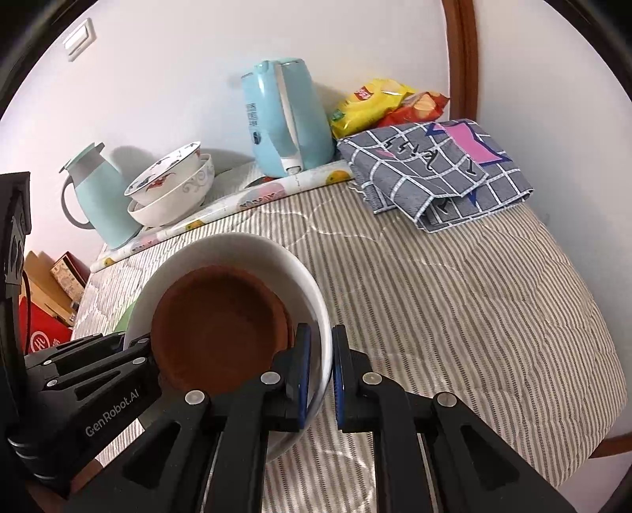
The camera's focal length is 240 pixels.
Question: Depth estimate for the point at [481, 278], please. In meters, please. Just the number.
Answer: 0.229

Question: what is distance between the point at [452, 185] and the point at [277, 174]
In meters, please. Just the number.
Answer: 0.279

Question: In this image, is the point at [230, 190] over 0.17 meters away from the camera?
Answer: Yes

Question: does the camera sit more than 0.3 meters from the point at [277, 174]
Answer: Yes

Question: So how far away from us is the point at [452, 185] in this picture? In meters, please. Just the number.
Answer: 0.282

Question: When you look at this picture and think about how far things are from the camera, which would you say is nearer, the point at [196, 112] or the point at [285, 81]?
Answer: point at [285, 81]

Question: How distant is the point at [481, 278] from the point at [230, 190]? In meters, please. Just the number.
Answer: 0.438

